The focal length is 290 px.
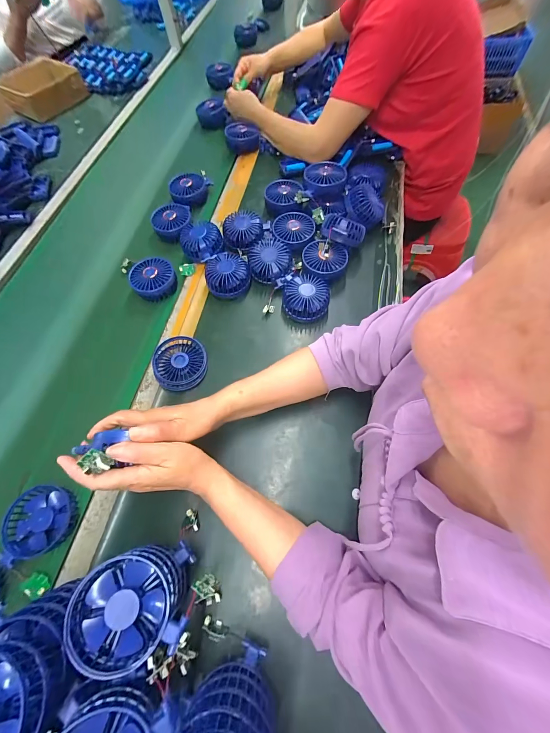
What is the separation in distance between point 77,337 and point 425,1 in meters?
0.909

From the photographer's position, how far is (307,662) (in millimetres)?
353

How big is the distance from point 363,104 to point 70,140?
0.797 metres

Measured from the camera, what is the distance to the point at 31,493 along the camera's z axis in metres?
0.424

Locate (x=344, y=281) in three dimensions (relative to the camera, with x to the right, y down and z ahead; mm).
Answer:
(142, -172, 595)

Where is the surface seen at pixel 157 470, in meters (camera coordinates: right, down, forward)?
(-0.127, 0.113, 0.318)

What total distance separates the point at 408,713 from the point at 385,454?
0.551 feet

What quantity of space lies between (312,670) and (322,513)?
6.70 inches

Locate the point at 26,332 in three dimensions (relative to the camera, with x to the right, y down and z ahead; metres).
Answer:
(-0.498, -0.069, 0.588)

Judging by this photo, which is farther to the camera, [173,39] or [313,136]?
[173,39]

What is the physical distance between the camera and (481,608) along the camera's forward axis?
16.0cm

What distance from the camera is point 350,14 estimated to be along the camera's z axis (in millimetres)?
630

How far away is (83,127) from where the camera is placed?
85.1cm

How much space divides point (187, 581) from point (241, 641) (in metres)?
0.092

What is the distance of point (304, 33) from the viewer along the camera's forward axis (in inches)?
31.39

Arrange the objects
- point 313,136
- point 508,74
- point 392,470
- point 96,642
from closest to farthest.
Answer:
1. point 392,470
2. point 96,642
3. point 313,136
4. point 508,74

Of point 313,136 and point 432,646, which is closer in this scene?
point 432,646

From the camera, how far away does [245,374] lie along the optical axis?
53.7cm

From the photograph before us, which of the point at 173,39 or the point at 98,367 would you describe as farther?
the point at 173,39

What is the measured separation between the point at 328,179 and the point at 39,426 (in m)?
0.751

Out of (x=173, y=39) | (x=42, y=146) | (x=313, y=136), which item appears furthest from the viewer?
(x=173, y=39)

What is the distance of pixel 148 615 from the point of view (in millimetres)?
296

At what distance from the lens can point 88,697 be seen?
0.869 ft
